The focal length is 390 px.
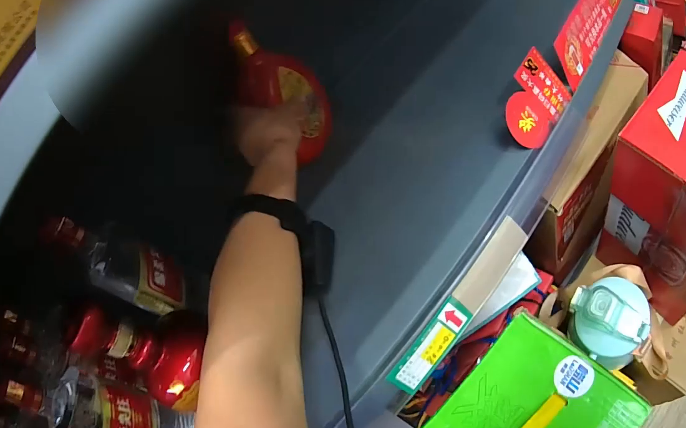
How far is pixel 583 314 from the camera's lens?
1.109 ft

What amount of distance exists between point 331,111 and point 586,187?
37.2cm

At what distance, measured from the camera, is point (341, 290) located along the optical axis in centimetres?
40.0

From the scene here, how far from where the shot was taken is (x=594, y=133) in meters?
0.44

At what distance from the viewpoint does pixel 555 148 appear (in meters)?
0.38

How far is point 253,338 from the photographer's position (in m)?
0.23

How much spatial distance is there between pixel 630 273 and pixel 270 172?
0.40 metres

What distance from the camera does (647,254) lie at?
0.37m

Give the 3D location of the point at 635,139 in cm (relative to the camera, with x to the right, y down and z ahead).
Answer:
(28.6, -8.0, 29.4)

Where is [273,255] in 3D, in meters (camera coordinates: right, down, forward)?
(-0.054, 0.032, 0.294)

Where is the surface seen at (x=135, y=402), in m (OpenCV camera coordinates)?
(-0.213, 0.189, 0.318)

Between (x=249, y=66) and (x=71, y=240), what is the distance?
0.897 feet

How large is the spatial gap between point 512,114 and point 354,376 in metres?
0.31

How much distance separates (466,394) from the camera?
33.6 cm

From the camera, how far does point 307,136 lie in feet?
1.64

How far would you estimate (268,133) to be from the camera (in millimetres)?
382

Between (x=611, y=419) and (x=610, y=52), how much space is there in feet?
1.50
